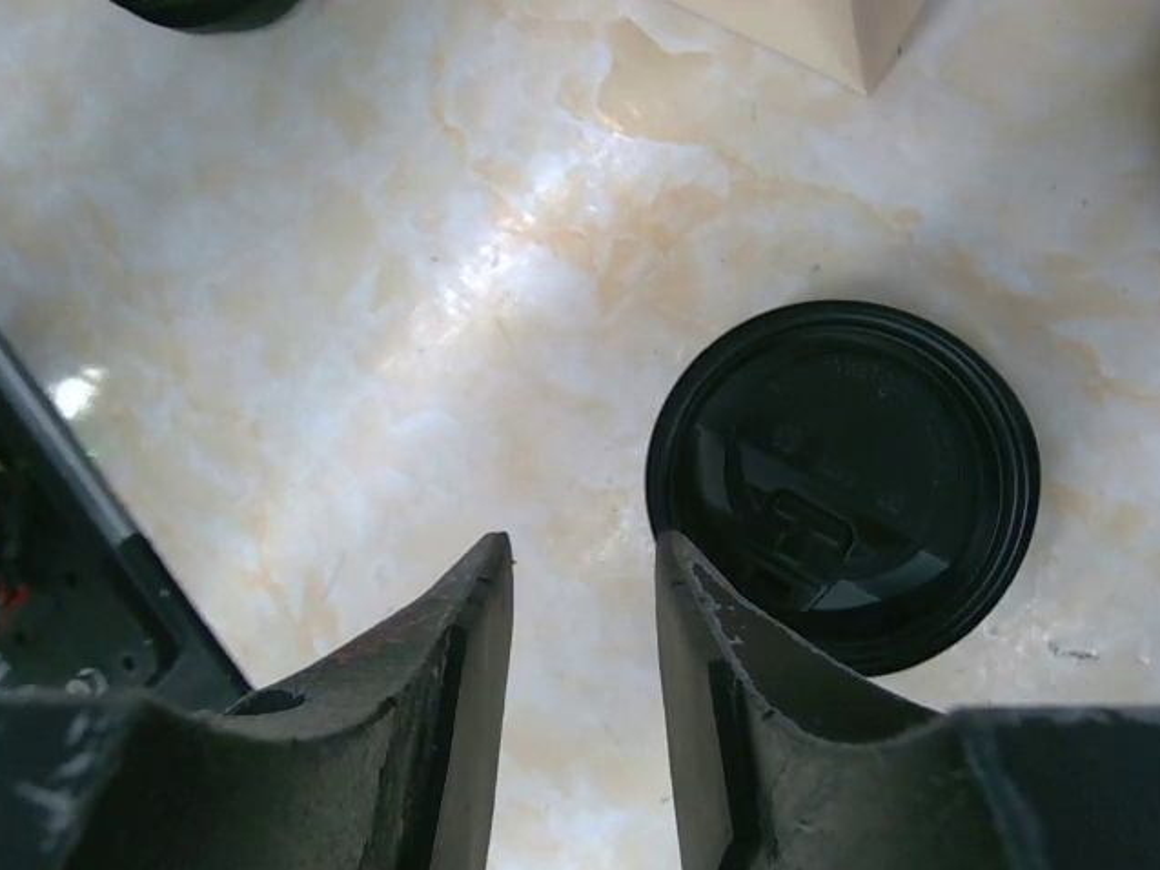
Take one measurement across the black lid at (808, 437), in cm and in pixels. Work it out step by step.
Real size ≈ 9.3 cm
Edge pixels: (696, 359), (1011, 579)
Size in the image = √((1011 - 696)² + (579 - 359)²) = 384 px
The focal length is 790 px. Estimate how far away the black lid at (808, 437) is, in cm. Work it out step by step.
Distance from the camera = focal length × real size / size in the image = 790 × 9.3 / 384 = 19.1 cm
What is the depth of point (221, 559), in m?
0.289
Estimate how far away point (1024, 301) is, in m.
0.197
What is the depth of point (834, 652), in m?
0.201
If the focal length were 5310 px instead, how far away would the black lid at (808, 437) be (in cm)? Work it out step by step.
Distance from the camera = focal length × real size / size in the image = 5310 × 9.3 / 384 = 128.6 cm
